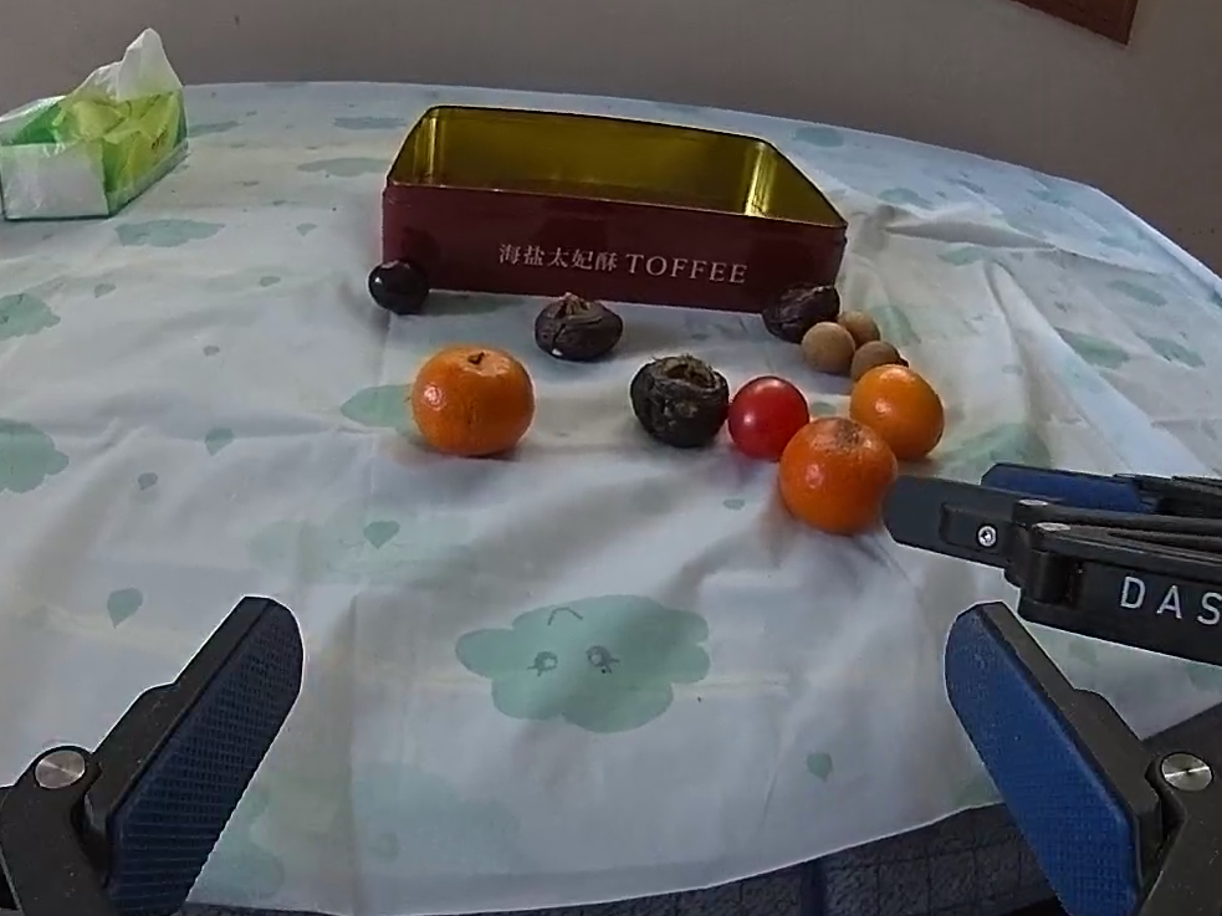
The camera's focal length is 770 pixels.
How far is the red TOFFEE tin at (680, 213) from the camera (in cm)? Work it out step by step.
Physical size ≈ 22.6 cm
Opposite edges: (384, 192), (843, 226)
Apparent size = √((843 - 384)² + (226 - 192)²) = 460 px
Depth = focal length · physical size / apparent size = 770 · 22.6 / 460 = 37.8 cm
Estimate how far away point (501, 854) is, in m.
0.14
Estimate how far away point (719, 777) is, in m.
0.17
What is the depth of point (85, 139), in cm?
36.9
